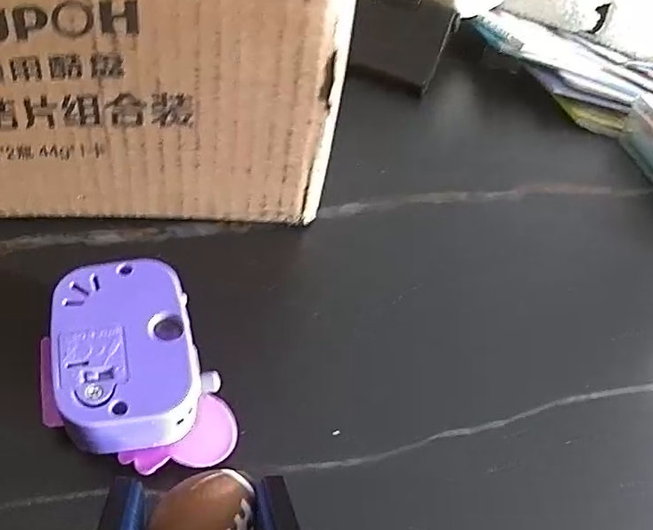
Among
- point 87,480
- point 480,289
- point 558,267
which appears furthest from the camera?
point 558,267

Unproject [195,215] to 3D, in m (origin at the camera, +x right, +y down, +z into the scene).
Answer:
(-0.051, -0.020, 0.212)

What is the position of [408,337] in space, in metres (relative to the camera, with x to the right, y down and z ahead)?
(0.030, 0.025, 0.194)

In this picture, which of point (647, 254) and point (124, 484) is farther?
point (647, 254)

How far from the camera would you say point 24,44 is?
14.5 centimetres

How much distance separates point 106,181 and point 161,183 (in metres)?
0.021

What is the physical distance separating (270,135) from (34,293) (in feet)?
0.336

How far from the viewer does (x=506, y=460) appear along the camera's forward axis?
0.545ft

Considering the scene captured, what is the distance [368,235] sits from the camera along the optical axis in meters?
0.229

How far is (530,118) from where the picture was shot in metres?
0.346

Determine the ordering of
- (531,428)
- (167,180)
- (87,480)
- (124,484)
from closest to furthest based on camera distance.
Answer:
(124,484) < (87,480) < (531,428) < (167,180)

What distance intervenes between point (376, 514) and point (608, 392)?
113 mm

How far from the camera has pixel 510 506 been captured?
155mm

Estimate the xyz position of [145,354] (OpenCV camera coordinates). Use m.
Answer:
(-0.048, 0.023, 0.138)

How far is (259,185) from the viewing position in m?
0.205

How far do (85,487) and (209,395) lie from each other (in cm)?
4.5

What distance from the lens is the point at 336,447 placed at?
0.159 m

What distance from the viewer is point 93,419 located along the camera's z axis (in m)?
0.122

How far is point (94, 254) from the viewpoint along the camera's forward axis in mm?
196

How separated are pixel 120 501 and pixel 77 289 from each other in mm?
76

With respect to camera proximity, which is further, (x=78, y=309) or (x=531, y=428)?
(x=531, y=428)

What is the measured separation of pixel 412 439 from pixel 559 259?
0.129 meters

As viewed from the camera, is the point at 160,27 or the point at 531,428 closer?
the point at 160,27
